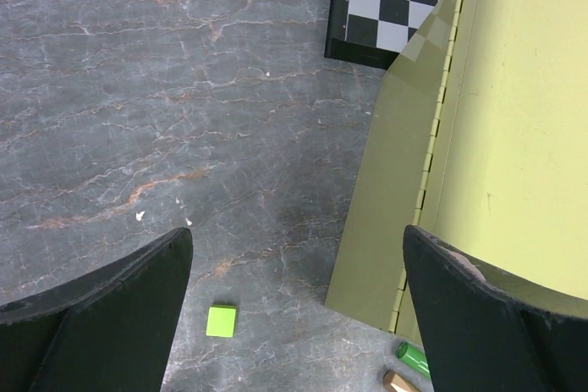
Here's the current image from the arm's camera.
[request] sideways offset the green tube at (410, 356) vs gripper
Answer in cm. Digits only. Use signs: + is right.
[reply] 11.1
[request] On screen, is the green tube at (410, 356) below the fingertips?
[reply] yes
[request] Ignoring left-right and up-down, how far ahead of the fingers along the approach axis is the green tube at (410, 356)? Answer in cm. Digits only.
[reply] 2.0
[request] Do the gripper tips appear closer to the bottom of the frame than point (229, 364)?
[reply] no
